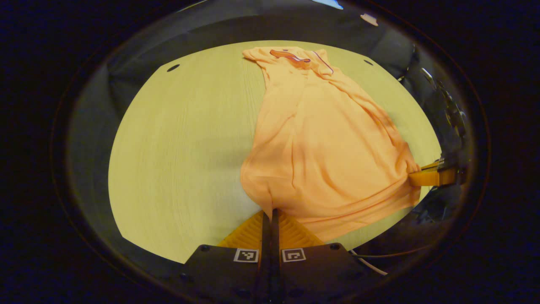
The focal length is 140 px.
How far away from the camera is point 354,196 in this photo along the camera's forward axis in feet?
0.511

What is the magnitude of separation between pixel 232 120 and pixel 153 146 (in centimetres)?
16.7

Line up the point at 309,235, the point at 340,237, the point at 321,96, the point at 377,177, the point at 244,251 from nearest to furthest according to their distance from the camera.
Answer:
the point at 244,251 → the point at 309,235 → the point at 340,237 → the point at 377,177 → the point at 321,96

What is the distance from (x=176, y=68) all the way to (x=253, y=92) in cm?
43.3

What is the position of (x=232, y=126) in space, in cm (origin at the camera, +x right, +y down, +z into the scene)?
(-5.7, -4.9, 19.8)

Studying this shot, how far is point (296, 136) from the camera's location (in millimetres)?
190

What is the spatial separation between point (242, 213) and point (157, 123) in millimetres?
267

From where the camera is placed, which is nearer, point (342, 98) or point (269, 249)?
point (269, 249)

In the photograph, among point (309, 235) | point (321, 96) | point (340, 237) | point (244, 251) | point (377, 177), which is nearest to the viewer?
point (244, 251)

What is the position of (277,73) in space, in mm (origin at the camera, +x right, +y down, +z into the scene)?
(17, -199, 243)

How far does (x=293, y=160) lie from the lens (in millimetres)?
178

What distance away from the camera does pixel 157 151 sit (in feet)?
0.591

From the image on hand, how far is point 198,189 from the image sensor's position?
159 millimetres

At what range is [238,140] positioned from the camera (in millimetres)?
189

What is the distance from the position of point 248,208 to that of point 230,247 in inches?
3.13

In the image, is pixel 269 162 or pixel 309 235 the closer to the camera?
pixel 309 235

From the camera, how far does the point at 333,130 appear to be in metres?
0.197

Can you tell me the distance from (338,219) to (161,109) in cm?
42.0

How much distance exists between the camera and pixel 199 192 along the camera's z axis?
0.517 feet

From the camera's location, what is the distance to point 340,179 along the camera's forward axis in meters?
0.166

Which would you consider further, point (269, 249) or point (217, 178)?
point (217, 178)

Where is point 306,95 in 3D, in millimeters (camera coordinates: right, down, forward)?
(69, -127, 224)

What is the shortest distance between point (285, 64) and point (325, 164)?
0.279 metres
